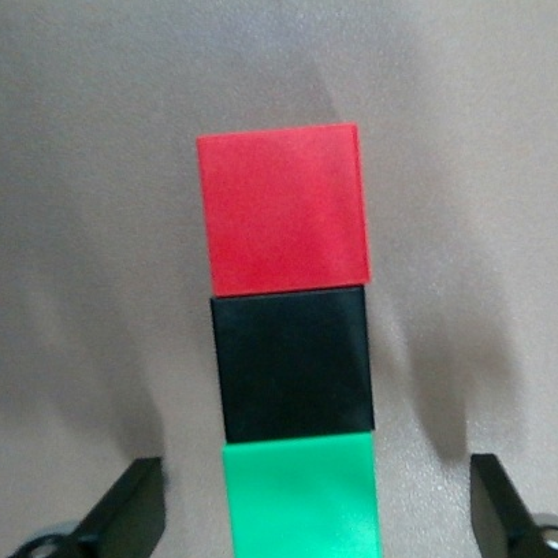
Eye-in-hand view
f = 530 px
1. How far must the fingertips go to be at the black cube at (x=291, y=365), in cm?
6.3
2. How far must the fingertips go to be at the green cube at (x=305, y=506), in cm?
4.4
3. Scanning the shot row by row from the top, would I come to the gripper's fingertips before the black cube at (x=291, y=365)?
no
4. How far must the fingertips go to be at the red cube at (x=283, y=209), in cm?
9.1
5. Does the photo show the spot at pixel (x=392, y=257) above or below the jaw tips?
above
